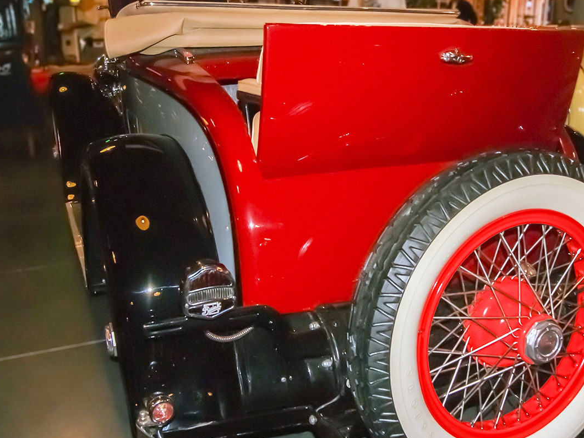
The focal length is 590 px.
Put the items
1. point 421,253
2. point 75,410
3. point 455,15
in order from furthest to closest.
1. point 455,15
2. point 75,410
3. point 421,253

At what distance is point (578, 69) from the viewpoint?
174 cm

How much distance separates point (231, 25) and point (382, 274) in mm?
1330

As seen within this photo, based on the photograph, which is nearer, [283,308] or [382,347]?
[382,347]

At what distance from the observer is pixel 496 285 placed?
1.56 m

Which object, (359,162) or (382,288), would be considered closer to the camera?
(382,288)

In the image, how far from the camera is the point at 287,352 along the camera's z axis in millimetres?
1567

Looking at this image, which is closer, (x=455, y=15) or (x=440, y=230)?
(x=440, y=230)

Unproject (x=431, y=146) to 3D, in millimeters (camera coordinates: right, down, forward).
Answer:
(413, -216, 1731)

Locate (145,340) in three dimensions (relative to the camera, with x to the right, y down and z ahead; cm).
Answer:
(-38, 32, 155)

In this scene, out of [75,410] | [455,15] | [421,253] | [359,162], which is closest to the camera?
[421,253]

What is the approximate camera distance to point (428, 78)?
60.2 inches

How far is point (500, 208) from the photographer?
1.37 meters

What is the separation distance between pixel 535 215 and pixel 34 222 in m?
3.96

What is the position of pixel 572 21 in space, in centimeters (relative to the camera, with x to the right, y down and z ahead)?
(314, -221, 648)

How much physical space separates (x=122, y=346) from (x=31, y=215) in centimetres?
349

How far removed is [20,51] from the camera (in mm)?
8734

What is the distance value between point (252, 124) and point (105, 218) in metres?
0.58

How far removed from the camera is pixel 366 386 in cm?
135

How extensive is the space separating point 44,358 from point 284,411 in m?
1.57

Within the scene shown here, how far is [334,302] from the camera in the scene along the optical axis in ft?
5.78

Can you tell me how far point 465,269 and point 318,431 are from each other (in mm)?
550

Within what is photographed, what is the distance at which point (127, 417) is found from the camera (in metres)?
2.29
